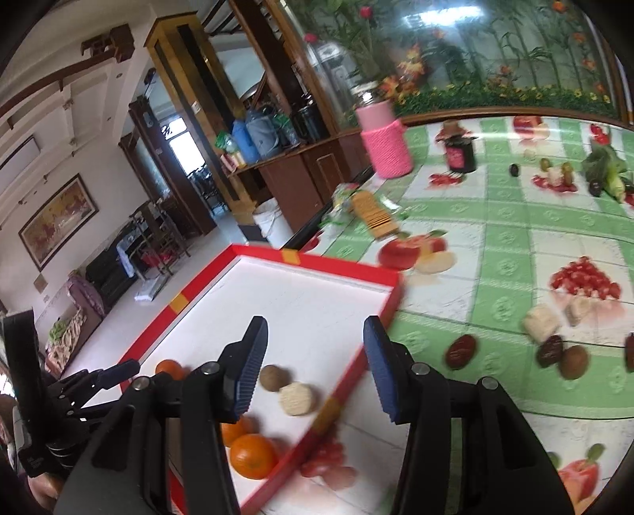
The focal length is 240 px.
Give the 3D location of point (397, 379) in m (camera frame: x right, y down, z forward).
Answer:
(0.028, 0.040, 0.072)

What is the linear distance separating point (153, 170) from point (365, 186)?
15.079ft

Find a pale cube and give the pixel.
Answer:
[541,323]

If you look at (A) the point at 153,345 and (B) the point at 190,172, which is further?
(B) the point at 190,172

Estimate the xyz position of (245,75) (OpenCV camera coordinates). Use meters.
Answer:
(-1.349, -3.664, 3.649)

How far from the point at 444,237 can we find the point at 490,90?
1.143 m

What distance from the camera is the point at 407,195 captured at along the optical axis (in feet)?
1.158

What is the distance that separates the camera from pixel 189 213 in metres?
3.332

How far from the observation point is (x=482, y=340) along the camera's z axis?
14.1 cm

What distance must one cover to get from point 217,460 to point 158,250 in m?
3.504

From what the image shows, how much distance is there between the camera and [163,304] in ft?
7.375

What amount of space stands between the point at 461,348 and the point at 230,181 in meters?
2.223

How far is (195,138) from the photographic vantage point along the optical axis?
185.5cm

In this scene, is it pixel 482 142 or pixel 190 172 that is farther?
pixel 190 172

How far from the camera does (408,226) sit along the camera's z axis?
0.948 ft

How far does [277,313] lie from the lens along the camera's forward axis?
24.4 centimetres

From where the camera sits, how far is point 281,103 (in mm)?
1302

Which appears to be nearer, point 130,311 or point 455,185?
point 455,185
